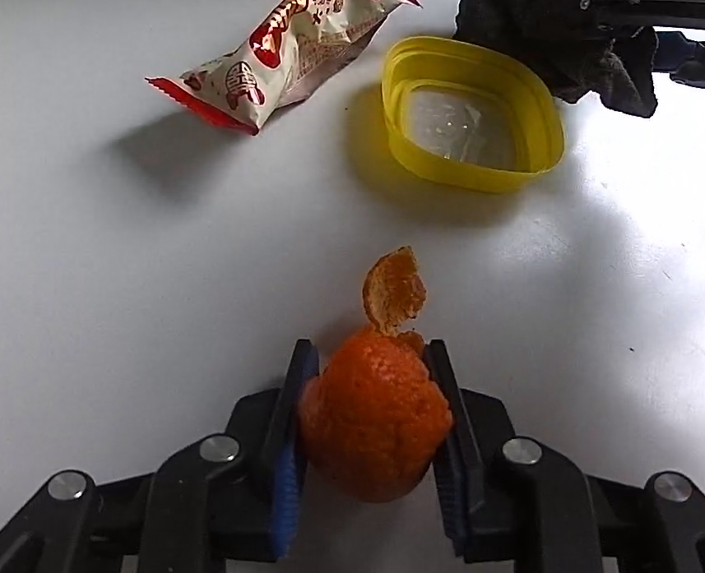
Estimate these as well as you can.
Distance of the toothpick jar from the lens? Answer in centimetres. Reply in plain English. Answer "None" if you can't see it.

None

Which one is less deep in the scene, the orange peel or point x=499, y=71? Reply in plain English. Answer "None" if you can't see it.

That would be the orange peel.

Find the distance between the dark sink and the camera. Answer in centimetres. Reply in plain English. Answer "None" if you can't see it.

None

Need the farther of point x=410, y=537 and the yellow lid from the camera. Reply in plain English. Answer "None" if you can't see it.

The farther one is the yellow lid.

